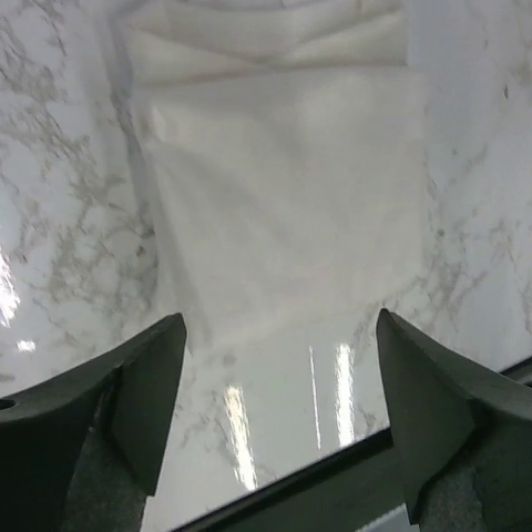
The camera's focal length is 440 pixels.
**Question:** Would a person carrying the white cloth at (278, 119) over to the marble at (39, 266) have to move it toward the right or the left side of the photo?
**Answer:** left

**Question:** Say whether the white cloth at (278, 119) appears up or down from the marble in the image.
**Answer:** up

